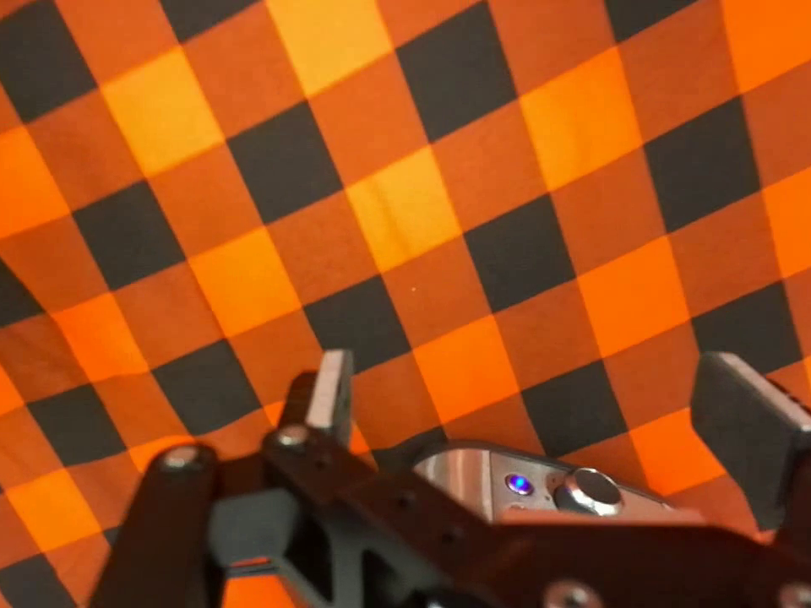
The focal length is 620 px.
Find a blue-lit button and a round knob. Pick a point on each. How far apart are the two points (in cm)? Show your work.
Blue-lit button: at (519, 484), depth ≈ 25.3 cm
Round knob: at (587, 495), depth ≈ 24.2 cm
Offset in the image plane ≈ 2.4 cm
Depth offset = 25.3 - 24.2 = 1.1 cm
Total distance = √(offset in the image plane² + depth offset²) = √(2.4² + 1.1²) = 2.6 cm
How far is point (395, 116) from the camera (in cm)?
25.4
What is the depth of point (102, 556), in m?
0.341
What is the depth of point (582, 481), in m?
0.250
